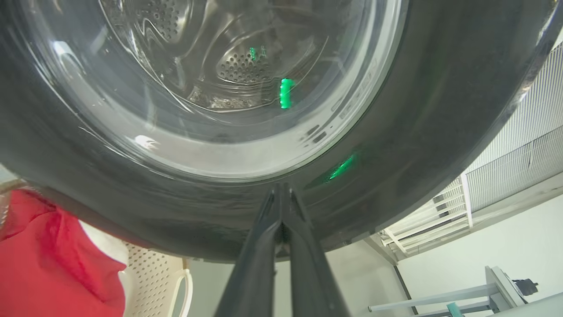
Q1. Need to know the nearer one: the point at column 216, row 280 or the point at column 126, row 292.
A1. The point at column 126, row 292.

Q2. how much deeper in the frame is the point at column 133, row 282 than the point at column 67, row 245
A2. 12.7 cm.

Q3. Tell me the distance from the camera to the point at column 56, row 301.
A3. 23.9 cm.

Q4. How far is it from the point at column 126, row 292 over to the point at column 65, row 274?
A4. 18.1 cm.

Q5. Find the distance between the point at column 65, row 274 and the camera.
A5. 27.0 cm.

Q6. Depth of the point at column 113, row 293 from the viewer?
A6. 31.0 cm.

